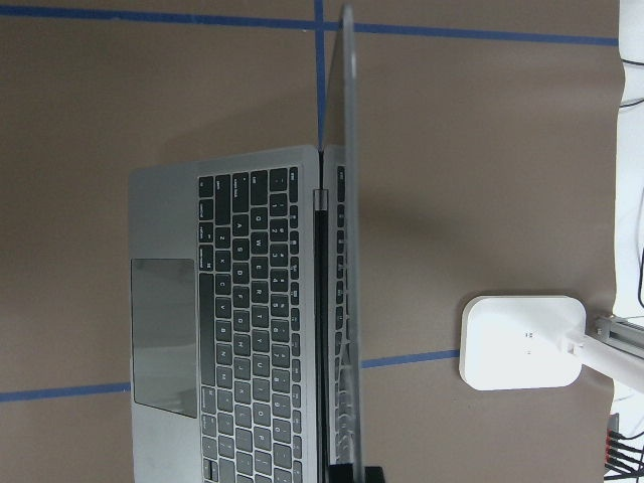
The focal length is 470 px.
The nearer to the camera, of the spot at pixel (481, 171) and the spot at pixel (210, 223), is the spot at pixel (210, 223).
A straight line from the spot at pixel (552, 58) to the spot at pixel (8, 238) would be 0.665 metres long.
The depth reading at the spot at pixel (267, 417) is 0.320 metres.
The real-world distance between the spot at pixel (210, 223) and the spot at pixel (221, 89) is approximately 0.213 metres.
